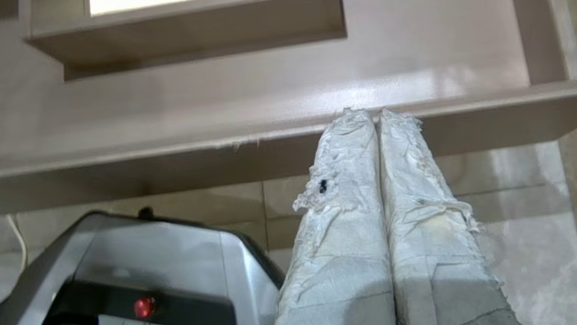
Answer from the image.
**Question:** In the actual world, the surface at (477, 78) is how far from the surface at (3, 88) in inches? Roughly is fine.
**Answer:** 28 inches

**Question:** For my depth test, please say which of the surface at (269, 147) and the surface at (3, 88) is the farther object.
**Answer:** the surface at (3, 88)

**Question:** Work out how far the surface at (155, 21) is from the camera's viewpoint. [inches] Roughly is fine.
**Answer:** 25 inches

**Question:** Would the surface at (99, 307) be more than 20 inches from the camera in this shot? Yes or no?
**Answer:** yes

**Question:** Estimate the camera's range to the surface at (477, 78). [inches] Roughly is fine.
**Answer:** 26 inches

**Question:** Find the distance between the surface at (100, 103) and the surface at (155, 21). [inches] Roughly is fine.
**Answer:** 7 inches

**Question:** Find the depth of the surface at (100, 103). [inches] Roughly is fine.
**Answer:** 30 inches

